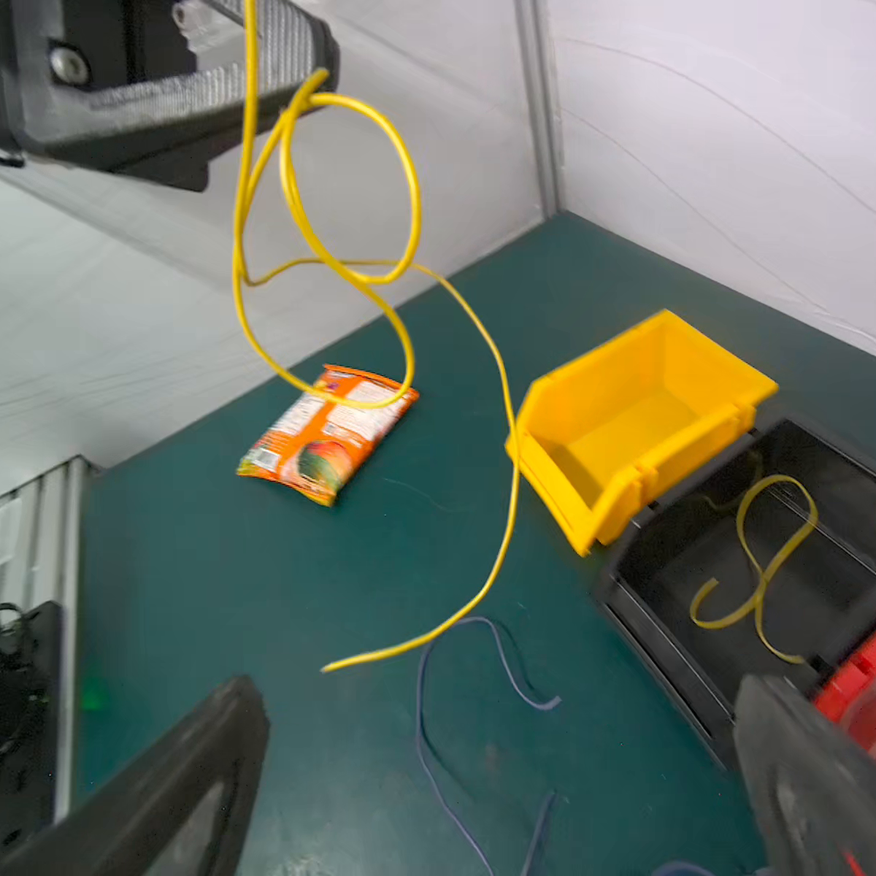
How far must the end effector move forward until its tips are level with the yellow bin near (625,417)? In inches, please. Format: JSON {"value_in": 14.0}
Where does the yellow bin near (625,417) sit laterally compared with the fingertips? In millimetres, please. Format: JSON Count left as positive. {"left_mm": -120}
